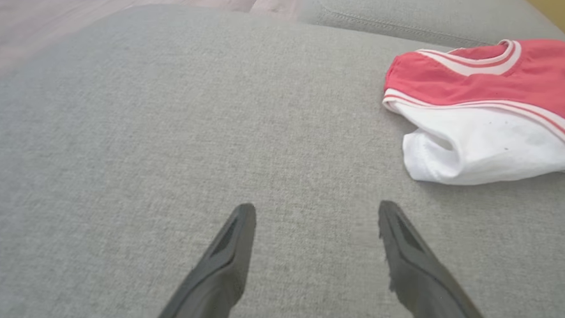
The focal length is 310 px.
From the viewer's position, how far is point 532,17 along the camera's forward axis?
595mm

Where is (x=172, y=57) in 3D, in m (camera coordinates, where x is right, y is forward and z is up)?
(-0.094, 0.283, 0.086)

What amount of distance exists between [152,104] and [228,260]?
0.592ft

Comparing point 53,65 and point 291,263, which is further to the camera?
point 53,65

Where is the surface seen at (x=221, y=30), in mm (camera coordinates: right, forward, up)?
(-61, 338, 131)

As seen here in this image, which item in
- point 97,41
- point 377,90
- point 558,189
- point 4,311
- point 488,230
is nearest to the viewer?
point 4,311

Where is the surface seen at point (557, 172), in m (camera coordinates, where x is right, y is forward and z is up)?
(0.191, 0.195, -0.009)

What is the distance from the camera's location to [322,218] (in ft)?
0.540

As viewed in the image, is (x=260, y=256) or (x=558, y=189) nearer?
(x=260, y=256)

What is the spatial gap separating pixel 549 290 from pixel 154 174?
0.221m

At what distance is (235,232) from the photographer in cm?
9.1

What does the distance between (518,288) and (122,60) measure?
0.324 m

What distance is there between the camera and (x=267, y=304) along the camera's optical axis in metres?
0.135

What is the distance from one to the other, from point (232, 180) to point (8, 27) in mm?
1377

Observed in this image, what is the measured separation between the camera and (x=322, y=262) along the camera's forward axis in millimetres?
148

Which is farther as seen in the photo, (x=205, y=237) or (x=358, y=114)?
(x=358, y=114)

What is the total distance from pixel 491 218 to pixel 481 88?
113 millimetres

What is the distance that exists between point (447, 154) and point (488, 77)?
0.126 meters

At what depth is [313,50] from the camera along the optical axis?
12.30 inches

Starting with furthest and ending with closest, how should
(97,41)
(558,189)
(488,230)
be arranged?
(97,41)
(558,189)
(488,230)

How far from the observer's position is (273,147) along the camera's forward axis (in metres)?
0.201

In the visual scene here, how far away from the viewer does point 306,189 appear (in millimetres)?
178

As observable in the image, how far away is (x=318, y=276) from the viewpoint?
144 millimetres
